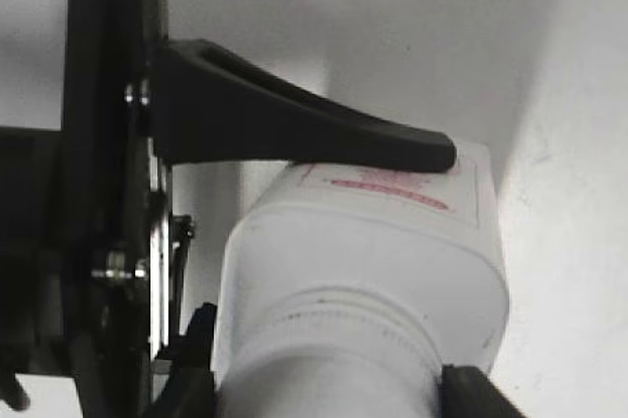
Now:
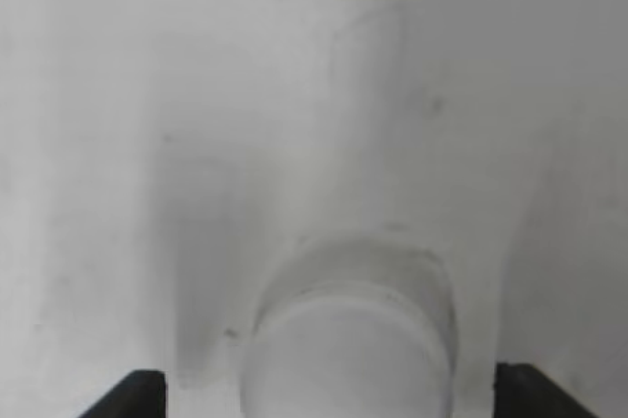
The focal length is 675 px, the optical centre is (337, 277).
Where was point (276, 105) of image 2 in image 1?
out of view
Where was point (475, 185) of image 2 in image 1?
out of view
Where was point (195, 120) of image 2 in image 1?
out of view
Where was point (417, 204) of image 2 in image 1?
out of view
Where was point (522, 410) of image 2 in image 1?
on the gripper
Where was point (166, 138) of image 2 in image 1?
out of view
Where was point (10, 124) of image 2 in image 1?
out of view
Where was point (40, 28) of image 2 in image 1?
out of view
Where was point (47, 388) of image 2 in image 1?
out of view
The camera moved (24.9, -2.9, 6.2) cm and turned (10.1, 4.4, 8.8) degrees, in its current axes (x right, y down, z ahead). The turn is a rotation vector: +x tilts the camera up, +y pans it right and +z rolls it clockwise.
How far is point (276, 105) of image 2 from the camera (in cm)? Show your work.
In image 1: out of view, so can't triangulate
Depth ~ 11.9 cm
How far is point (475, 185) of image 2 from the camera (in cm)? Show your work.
In image 1: out of view, so can't triangulate
Depth ~ 12.0 cm
